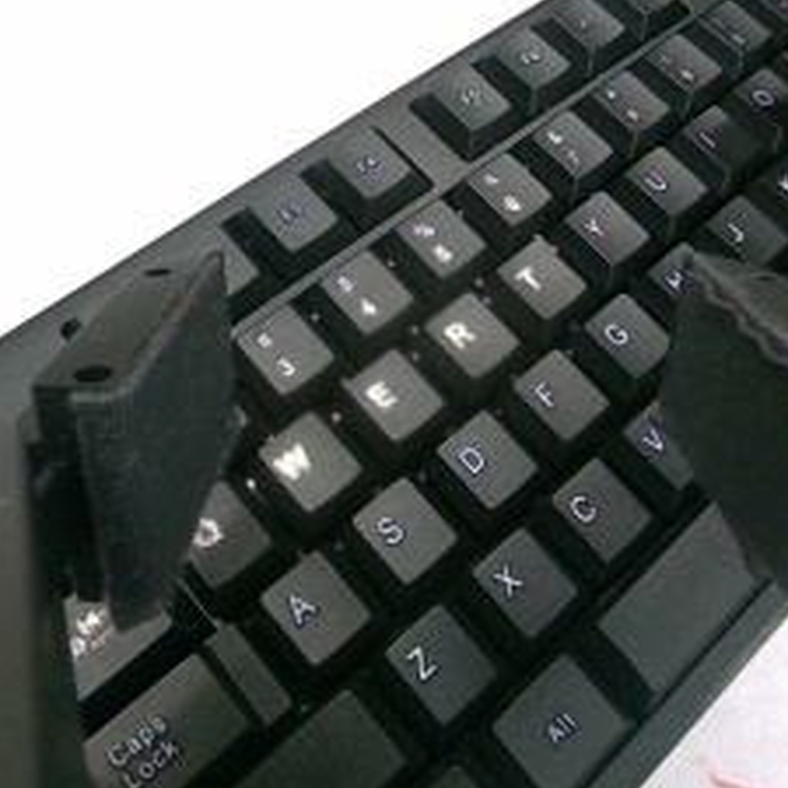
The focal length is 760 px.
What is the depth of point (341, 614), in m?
0.119
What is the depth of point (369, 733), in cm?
11.4
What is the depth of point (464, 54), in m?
0.170
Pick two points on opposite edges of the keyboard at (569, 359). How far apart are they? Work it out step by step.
Real span ~ 12.9 cm
Endpoints: (400, 90), (753, 650)
Apparent span = sqrt((753 - 400)**2 + (650 - 90)**2) = 662 px
